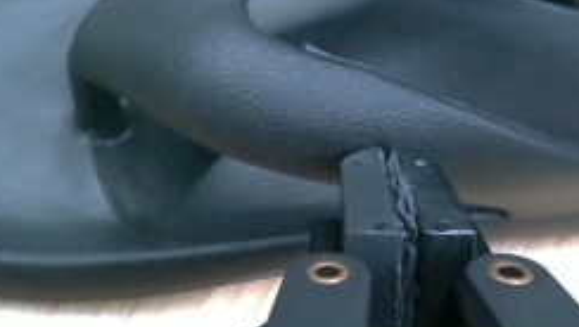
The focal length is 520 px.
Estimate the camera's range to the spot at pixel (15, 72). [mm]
Approximately 137 millimetres.
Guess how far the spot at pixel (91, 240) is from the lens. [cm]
Approximately 11.9 centimetres.
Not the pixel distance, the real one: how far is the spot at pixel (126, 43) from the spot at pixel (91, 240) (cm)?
Approximately 4.5 centimetres.
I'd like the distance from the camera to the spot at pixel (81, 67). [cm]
Approximately 11.4 centimetres.
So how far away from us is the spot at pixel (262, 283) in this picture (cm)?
Approximately 13.7 centimetres.
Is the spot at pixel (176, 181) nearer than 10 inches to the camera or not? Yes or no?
Yes.
